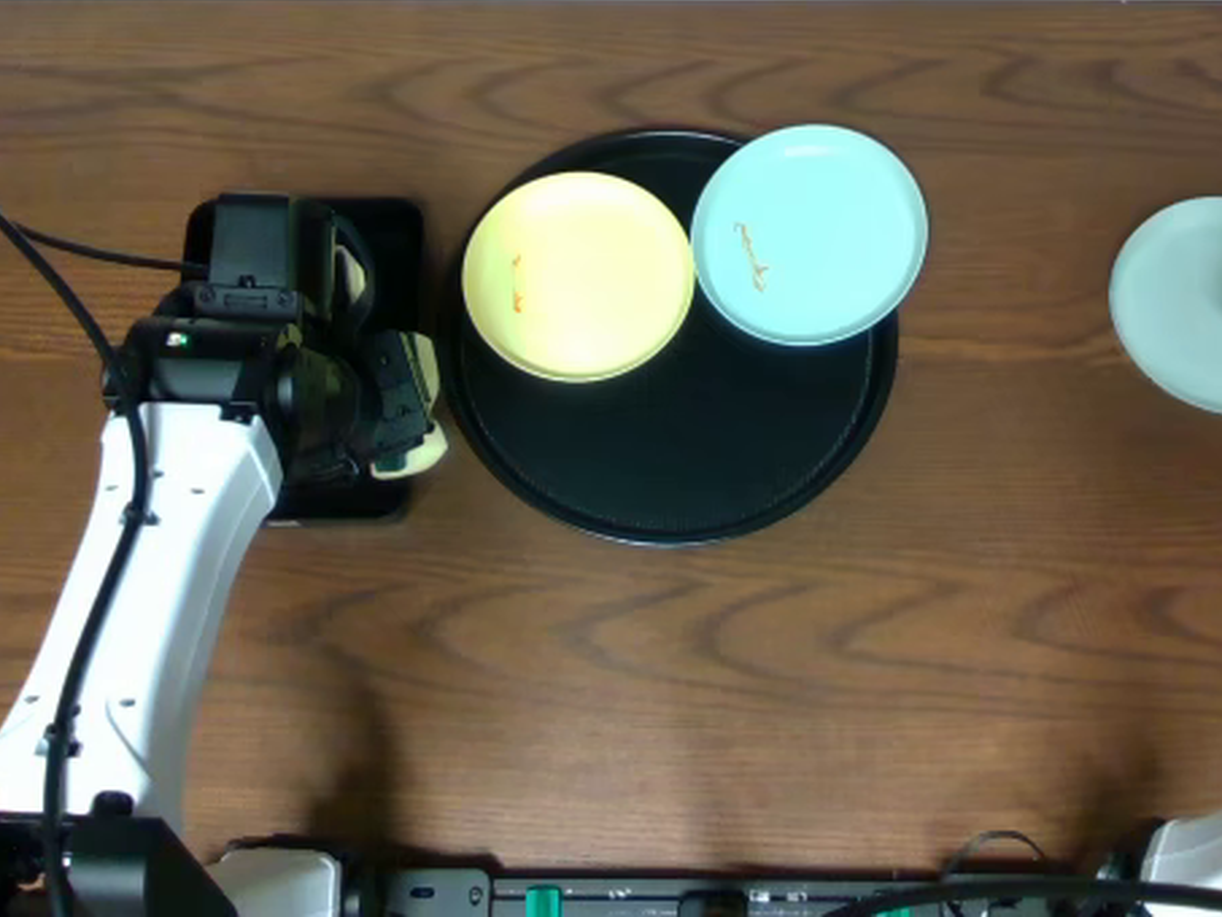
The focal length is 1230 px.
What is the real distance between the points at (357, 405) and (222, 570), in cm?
18.4
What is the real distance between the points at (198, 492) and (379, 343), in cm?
23.5
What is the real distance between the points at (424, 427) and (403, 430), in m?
0.013
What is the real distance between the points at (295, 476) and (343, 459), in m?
0.031
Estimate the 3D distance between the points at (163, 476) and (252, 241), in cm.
15.1
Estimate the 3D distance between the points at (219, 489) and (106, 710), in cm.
10.2
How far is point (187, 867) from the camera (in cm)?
42.6
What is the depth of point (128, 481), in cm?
49.4
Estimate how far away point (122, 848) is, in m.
0.396
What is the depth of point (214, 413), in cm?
51.4
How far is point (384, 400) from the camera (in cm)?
71.0
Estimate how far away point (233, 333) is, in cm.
54.3
